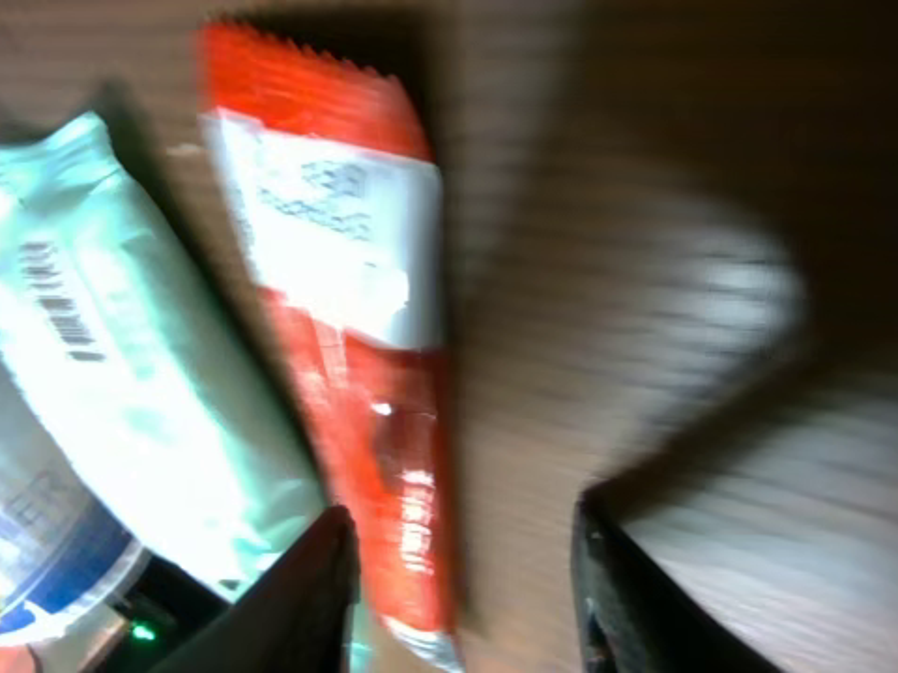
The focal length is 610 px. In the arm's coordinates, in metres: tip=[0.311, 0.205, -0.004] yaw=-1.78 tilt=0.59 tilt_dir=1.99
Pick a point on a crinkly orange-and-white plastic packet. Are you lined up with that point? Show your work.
Crinkly orange-and-white plastic packet: pixel (330, 176)
Going straight down, the gripper lands at: (497, 490)
Gap right in the image ≈ -0.020 m
Gap up in the image ≈ 0.057 m
Image right, in the arm's axes = (cos(yaw), sin(yaw)) = (cos(-1.78), sin(-1.78)) = (-0.208, -0.978)
Image up, in the arm's axes = (-sin(yaw), cos(yaw)) = (0.978, -0.208)
Move = gap right * image right + gap up * image up = -0.020 * (-0.208, -0.978) + 0.057 * (0.978, -0.208) = (0.060, 0.008) m
Goal = tip + move = (0.311, 0.205) + (0.060, 0.008) = (0.371, 0.213) m
Length of the move = sqrt(0.060^2 + 0.008^2) = 0.061 m
Lined up (within 0.02 m)? 0.061 >= 0.02, so no
